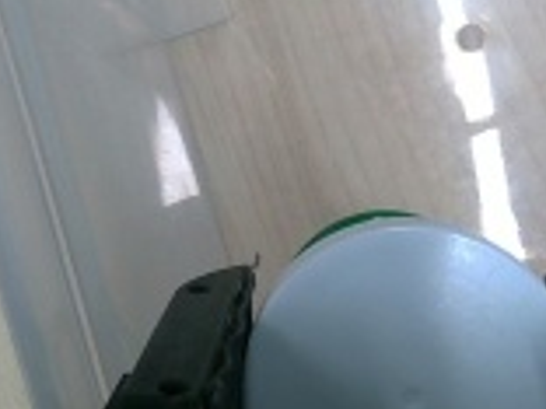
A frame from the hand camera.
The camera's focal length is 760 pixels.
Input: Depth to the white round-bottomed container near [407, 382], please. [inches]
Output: About 3.2 inches
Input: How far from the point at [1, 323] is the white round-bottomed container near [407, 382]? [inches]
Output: About 5.2 inches
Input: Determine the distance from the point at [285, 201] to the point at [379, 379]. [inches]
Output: About 4.0 inches
